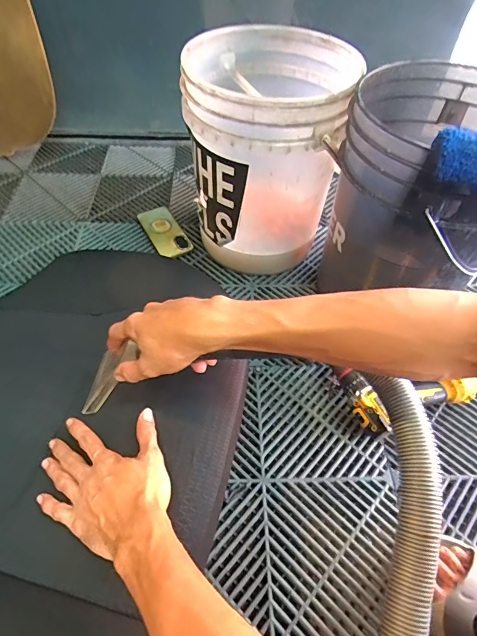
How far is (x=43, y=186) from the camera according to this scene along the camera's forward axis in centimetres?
100.1

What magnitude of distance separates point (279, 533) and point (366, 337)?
36.2cm

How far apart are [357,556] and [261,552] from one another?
132 mm

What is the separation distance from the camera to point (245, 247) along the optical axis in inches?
30.13

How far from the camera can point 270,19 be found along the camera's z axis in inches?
47.66

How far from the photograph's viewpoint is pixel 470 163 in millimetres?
401

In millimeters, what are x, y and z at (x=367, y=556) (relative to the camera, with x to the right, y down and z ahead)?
(177, 327, 529)

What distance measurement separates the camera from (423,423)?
39.0 cm

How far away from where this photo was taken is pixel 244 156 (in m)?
0.60

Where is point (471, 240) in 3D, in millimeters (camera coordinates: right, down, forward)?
(321, -107, 530)

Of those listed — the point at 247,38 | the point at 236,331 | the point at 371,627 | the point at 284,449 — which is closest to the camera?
the point at 236,331

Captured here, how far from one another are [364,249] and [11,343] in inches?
22.91

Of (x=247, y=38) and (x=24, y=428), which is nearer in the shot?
(x=24, y=428)

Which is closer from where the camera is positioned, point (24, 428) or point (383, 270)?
point (24, 428)

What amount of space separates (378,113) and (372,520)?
647 mm

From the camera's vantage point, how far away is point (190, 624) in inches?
10.27

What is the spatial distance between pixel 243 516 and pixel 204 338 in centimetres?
34.2

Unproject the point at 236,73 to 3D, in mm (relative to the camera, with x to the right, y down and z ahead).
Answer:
(-3, -479, 753)

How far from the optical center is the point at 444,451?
2.007 feet

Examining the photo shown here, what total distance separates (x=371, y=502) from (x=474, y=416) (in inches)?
9.53

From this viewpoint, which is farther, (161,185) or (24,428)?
(161,185)

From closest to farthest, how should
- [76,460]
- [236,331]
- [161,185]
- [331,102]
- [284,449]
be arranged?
[236,331] < [76,460] < [331,102] < [284,449] < [161,185]

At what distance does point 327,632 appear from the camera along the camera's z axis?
0.48m
